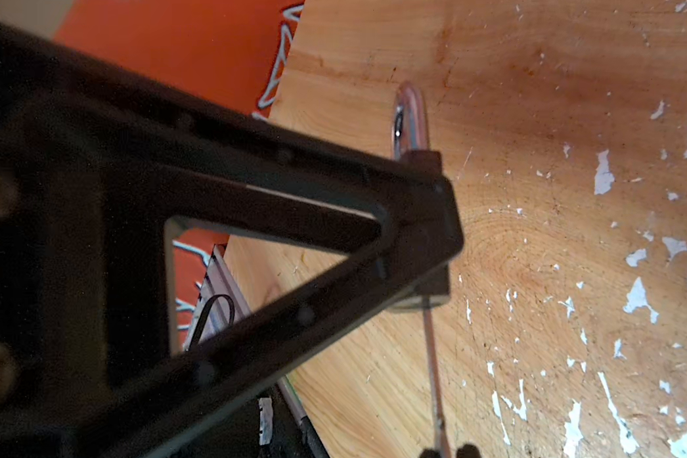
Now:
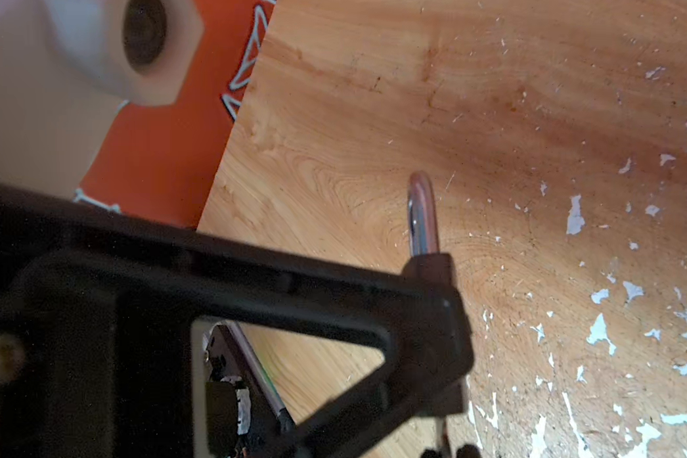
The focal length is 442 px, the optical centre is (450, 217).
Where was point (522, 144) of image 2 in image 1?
[541, 107]
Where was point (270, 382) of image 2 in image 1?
[293, 390]
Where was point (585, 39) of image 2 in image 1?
out of view
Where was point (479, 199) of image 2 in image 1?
[498, 172]
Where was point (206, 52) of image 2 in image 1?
[235, 71]
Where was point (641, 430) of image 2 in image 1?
out of view
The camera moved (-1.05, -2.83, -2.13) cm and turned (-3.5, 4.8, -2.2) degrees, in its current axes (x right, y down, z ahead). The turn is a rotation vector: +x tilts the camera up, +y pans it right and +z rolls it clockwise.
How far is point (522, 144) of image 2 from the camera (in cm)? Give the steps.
Same point in image 1: (541, 107)
Lens distortion: small, but non-square pixels can throw off triangulation
Depth ~ 25.7 cm
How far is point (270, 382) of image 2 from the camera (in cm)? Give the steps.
Same point in image 1: (293, 390)
Lens distortion: small, but non-square pixels can throw off triangulation
Depth ~ 39.4 cm
